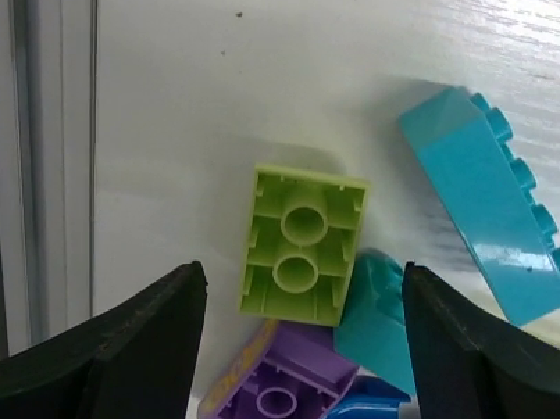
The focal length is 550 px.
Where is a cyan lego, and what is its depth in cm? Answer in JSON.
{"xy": [457, 136], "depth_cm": 13.2}
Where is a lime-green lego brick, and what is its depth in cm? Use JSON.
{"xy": [307, 215], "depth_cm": 15.5}
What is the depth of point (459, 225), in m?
0.141
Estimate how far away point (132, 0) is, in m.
0.146
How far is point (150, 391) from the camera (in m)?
0.107
